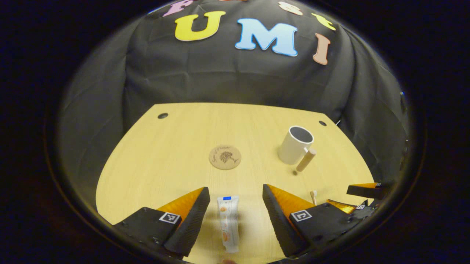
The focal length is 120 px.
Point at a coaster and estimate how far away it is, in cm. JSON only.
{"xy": [224, 155], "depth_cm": 32.8}
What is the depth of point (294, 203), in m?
0.086
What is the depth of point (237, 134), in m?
0.423
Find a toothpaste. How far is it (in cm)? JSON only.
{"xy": [227, 202], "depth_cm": 20.6}
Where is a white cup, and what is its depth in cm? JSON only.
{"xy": [292, 150], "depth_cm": 27.8}
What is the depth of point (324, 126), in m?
0.543
